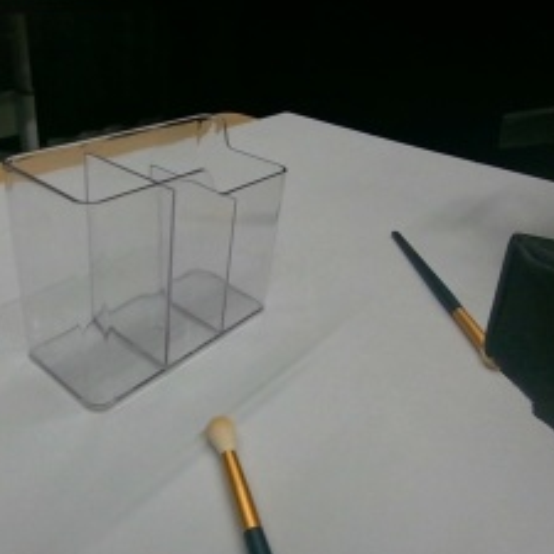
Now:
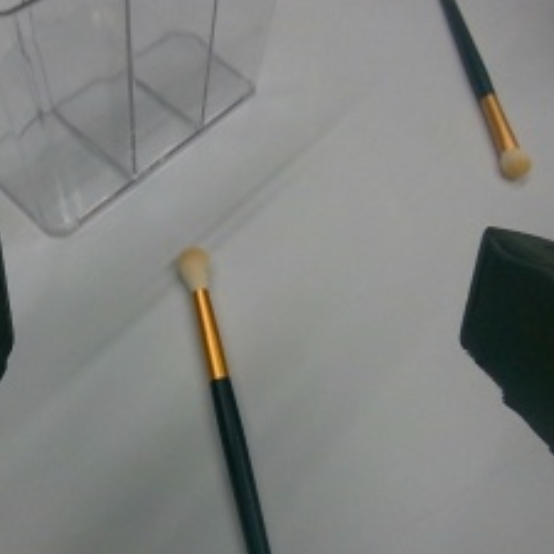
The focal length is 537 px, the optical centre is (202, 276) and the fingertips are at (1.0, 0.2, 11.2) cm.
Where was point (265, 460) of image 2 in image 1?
out of view
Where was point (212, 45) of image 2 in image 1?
[228, 278]
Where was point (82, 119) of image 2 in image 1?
[124, 325]
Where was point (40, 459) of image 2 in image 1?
out of view
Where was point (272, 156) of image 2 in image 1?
[283, 355]
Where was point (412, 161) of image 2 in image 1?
[404, 356]
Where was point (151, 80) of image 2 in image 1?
[180, 299]
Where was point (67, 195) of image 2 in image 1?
[107, 379]
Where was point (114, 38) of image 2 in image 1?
[157, 266]
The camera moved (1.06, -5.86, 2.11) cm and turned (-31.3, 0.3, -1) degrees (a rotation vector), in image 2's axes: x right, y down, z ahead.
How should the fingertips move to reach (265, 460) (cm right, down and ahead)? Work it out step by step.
Match in image 1: out of view, so can't triangulate
Depth ≈ 18.2 cm
Right of the camera = (x - centre x) × depth / focal length = (265 - 202) × 18.2 / 537 = 2.1 cm
Down from the camera = (y - centre y) × depth / focal length = (460 - 276) × 18.2 / 537 = 6.2 cm
Offset = (right, down, depth) - fingertips = (2.1, 6.2, 18.2) - (1.0, 0.2, 11.2) = (1.1, 6.0, 7.0) cm
Between the fingers? no
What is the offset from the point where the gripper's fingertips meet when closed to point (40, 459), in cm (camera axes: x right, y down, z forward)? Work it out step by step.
Match in image 1: out of view, so can't triangulate
Depth ≈ 17.7 cm
Right of the camera = (x - centre x) × depth / focal length = (40 - 202) × 17.7 / 537 = -5.3 cm
Down from the camera = (y - centre y) × depth / focal length = (459 - 276) × 17.7 / 537 = 6.0 cm
Offset = (right, down, depth) - fingertips = (-5.3, 6.0, 17.7) - (1.0, 0.2, 11.2) = (-6.3, 5.8, 6.5) cm
Between the fingers? no
